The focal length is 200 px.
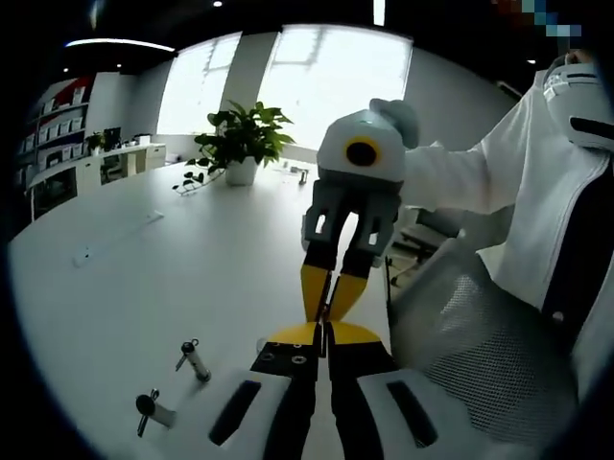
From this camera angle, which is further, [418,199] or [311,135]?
[311,135]

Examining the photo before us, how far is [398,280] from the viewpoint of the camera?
1.654 m

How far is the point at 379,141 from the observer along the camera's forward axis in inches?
5.28

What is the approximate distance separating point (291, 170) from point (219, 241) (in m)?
0.988

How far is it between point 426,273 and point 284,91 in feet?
8.755

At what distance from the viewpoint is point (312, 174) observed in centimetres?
132.7

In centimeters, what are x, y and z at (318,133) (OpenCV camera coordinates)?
(-3.2, -121.4, 224.6)

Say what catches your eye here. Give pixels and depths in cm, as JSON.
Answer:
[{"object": "potted plant", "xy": [239, 143], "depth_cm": 66.5}]

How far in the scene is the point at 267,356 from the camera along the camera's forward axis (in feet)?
0.245

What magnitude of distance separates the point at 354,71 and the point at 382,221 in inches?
102.78

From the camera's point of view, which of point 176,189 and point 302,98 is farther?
point 302,98

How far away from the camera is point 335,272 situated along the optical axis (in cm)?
39.3

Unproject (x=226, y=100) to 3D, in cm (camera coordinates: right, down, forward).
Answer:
(-131.0, -187.3, 216.2)

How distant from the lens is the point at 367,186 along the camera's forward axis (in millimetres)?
173

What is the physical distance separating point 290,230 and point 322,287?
0.384 meters

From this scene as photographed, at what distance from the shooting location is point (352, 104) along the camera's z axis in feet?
6.679

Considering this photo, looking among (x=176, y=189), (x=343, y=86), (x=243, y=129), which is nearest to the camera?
(x=176, y=189)

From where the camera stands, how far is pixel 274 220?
0.546 m
